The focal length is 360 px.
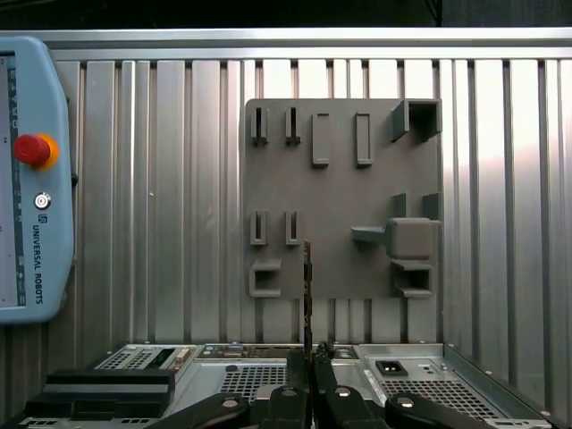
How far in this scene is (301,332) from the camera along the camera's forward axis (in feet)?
1.27

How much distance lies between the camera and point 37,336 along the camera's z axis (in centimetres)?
38.5

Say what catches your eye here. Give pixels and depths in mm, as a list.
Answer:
- fixture plate (340, 191): 383 mm
- light-blue teach pendant (27, 179): 355 mm

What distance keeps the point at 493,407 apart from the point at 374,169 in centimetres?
23.7

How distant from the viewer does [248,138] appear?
15.20 inches

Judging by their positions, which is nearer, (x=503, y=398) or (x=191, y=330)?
(x=503, y=398)

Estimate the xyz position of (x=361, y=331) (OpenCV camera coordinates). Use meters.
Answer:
(0.084, 0.122, 0.386)

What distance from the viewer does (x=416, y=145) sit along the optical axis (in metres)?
0.39

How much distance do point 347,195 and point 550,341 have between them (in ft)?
0.90

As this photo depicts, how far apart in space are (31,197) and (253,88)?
256 millimetres

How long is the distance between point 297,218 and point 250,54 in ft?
0.63

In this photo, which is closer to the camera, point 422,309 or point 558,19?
point 422,309

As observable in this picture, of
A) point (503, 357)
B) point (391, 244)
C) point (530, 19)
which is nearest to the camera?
point (391, 244)

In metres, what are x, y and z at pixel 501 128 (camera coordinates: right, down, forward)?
(0.242, -0.101, 0.391)

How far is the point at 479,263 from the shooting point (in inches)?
15.15

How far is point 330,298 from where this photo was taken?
38.3 cm

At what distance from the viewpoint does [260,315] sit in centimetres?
38.6

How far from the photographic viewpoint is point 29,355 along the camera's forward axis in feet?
1.26
